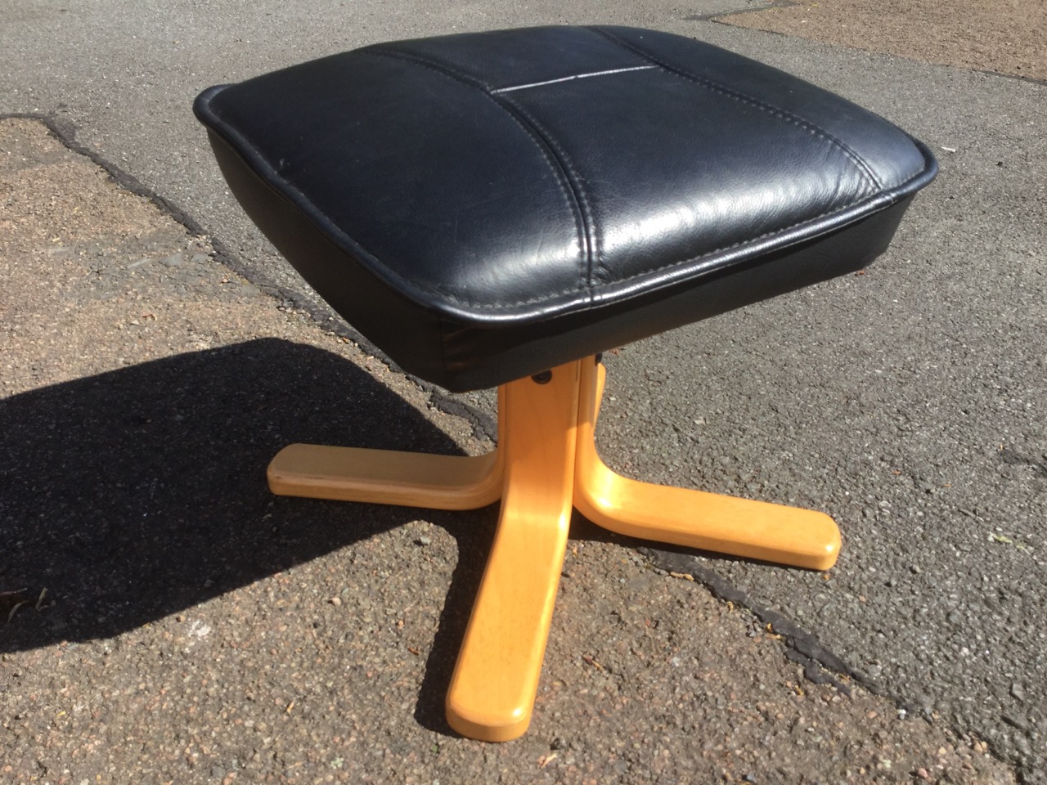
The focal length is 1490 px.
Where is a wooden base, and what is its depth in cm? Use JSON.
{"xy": [541, 526], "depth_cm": 113.4}
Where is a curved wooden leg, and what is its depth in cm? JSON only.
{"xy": [519, 563], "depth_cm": 111.0}
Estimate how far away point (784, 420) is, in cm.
132.4
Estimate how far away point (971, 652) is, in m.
1.077
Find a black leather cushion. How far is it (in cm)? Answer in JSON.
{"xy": [556, 190], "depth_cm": 86.7}
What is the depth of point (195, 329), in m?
1.437
